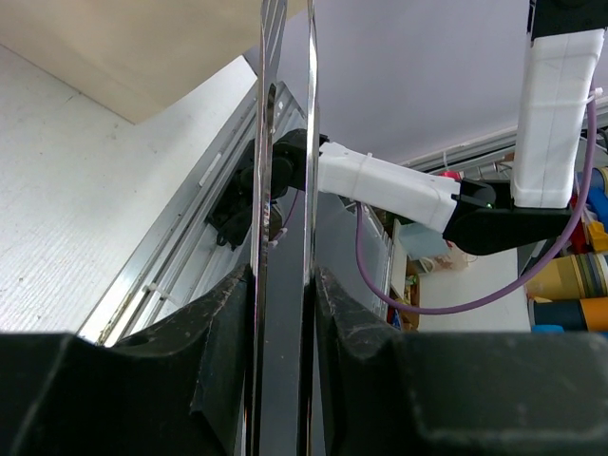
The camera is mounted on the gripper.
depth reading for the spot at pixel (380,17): 63.6cm
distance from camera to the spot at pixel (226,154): 59.3cm
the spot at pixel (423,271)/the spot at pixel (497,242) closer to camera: The spot at pixel (497,242)
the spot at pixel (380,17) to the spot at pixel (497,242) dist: 43.6cm
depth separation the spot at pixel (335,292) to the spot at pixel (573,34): 21.4cm
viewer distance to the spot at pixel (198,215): 52.1cm
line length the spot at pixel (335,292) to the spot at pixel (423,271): 280.4cm
